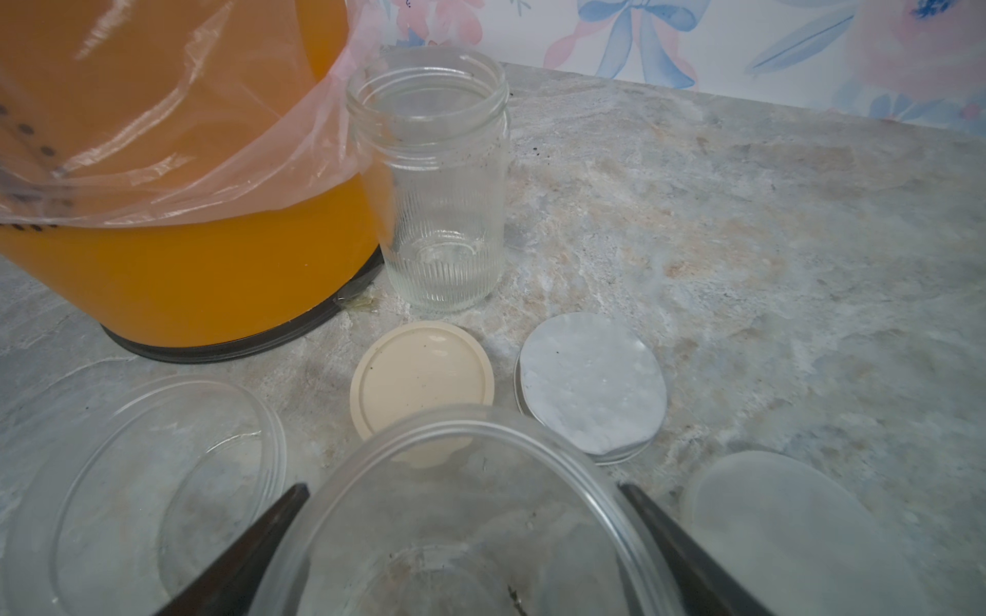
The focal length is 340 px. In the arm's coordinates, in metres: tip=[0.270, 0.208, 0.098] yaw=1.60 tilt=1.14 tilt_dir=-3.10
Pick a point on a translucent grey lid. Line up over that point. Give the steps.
Translucent grey lid: at (774, 522)
Where the gripper would land: (479, 547)
Error right in the image ≈ 0.140 m
Error up in the image ≈ 0.010 m
Image right, in the arm's axes = (cos(yaw), sin(yaw)) = (cos(1.60), sin(1.60)) = (-0.029, 1.000)
Image up, in the arm's axes = (-sin(yaw), cos(yaw)) = (-1.000, -0.029)
Move = error right × image right + error up × image up = 0.140 × (-0.029, 1.000) + 0.010 × (-1.000, -0.029) = (-0.014, 0.140) m
Goal = tip + move = (0.270, 0.208) + (-0.014, 0.140) = (0.256, 0.348) m
Length of the move = √((-0.014)² + 0.140²) = 0.141 m
Lined up to begin with (within 0.02 m)? 0.141 ≥ 0.02, so no
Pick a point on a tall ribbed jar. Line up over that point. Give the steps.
Tall ribbed jar: at (445, 214)
Where the gripper would land: (479, 547)
Error right in the image ≈ -0.015 m
Error up in the image ≈ 0.122 m
Image right, in the arm's axes = (cos(yaw), sin(yaw)) = (cos(1.60), sin(1.60)) = (-0.029, 1.000)
Image up, in the arm's axes = (-sin(yaw), cos(yaw)) = (-1.000, -0.029)
Move = error right × image right + error up × image up = -0.015 × (-0.029, 1.000) + 0.122 × (-1.000, -0.029) = (-0.122, -0.019) m
Goal = tip + move = (0.270, 0.208) + (-0.122, -0.019) = (0.148, 0.189) m
Length of the move = √((-0.122)² + (-0.019)²) = 0.123 m
Lined up to begin with (within 0.02 m)? 0.123 ≥ 0.02, so no
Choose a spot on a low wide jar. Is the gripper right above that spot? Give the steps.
Low wide jar: at (145, 481)
Where the gripper would land: (479, 547)
Error right in the image ≈ -0.176 m
Error up in the image ≈ 0.026 m
Image right, in the arm's axes = (cos(yaw), sin(yaw)) = (cos(1.60), sin(1.60)) = (-0.029, 1.000)
Image up, in the arm's axes = (-sin(yaw), cos(yaw)) = (-1.000, -0.029)
Move = error right × image right + error up × image up = -0.176 × (-0.029, 1.000) + 0.026 × (-1.000, -0.029) = (-0.021, -0.177) m
Goal = tip + move = (0.270, 0.208) + (-0.021, -0.177) = (0.249, 0.031) m
Length of the move = √((-0.021)² + (-0.177)²) = 0.178 m
Lined up (within 0.02 m)? 0.178 ≥ 0.02, so no
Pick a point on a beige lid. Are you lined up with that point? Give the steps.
Beige lid: at (422, 378)
Where the gripper would land: (479, 547)
Error right in the image ≈ -0.033 m
Error up in the image ≈ 0.075 m
Image right, in the arm's axes = (cos(yaw), sin(yaw)) = (cos(1.60), sin(1.60)) = (-0.029, 1.000)
Image up, in the arm's axes = (-sin(yaw), cos(yaw)) = (-1.000, -0.029)
Move = error right × image right + error up × image up = -0.033 × (-0.029, 1.000) + 0.075 × (-1.000, -0.029) = (-0.074, -0.035) m
Goal = tip + move = (0.270, 0.208) + (-0.074, -0.035) = (0.196, 0.173) m
Length of the move = √((-0.074)² + (-0.035)²) = 0.082 m
Lined up (within 0.02 m)? 0.082 ≥ 0.02, so no
